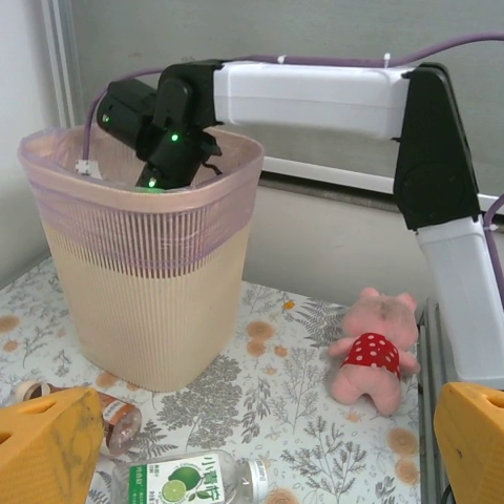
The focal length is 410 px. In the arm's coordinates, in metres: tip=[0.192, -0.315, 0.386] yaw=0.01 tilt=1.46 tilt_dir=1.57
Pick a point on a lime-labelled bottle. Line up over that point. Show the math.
Lime-labelled bottle: pixel (186, 483)
Where the gripper would land: below the image
Error right in the image ~ -0.057 m
Error up in the image ~ 0.169 m
Image right, in the arm's axes = (cos(yaw), sin(yaw)) = (cos(0.01), sin(0.01)) = (1.000, 0.010)
Image up, in the arm's axes = (-sin(yaw), cos(yaw)) = (-0.010, 1.000)
Move = error right * image right + error up * image up = -0.057 * (1.000, 0.010) + 0.169 * (-0.010, 1.000) = (-0.059, 0.168) m
Target = tip + move = (0.192, -0.315) + (-0.059, 0.168) = (0.133, -0.147) m
Distance to move = sqrt((-0.059)**2 + 0.168**2) = 0.178 m
Lined up already (within 0.02 m)? 0.178 >= 0.02, so no
